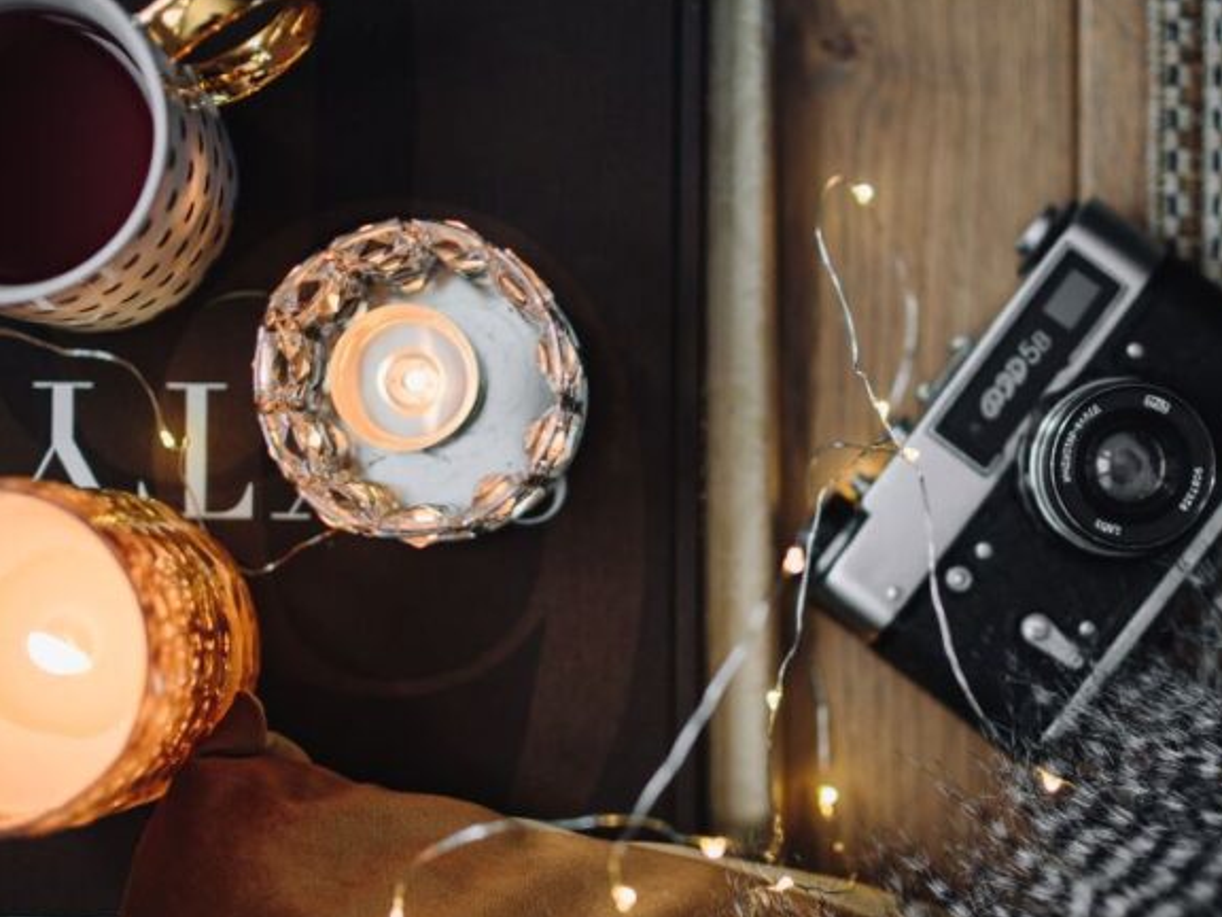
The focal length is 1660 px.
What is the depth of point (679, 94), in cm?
42.0
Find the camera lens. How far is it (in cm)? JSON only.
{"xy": [1119, 465], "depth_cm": 41.8}
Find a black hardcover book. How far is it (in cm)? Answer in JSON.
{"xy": [323, 153], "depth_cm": 41.7}
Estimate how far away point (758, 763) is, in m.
0.426
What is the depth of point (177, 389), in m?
0.418
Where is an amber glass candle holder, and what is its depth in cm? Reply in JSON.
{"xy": [30, 652], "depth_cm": 35.8}
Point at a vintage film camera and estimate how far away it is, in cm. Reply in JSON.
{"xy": [1063, 474], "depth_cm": 41.7}
